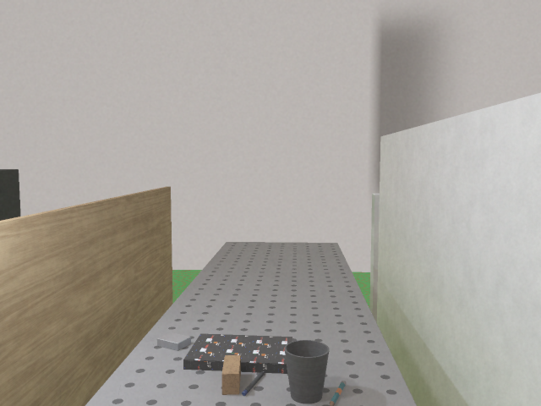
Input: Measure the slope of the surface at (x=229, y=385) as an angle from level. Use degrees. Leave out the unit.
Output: 90
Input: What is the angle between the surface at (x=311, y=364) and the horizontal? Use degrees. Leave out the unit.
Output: 82
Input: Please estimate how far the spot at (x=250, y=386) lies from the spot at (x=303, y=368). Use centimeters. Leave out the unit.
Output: 12.0
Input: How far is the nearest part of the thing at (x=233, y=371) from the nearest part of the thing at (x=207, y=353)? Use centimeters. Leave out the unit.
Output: 1.2
